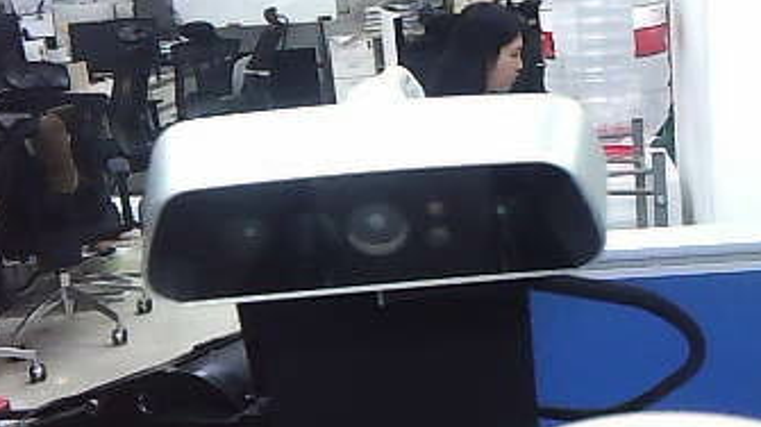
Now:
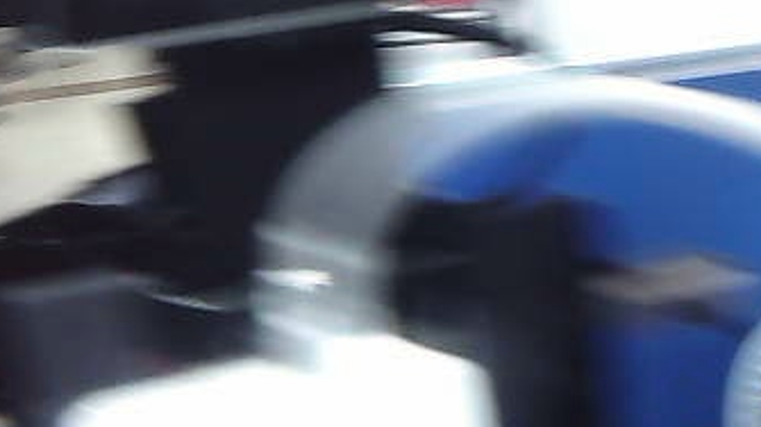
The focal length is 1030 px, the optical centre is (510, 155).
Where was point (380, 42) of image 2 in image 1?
moved
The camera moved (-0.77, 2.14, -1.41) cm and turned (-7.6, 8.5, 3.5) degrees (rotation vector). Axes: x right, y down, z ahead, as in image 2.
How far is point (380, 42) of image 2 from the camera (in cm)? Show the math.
Match in image 1: it moved, so can't triangulate
Estimated depth ≈ 19.5 cm
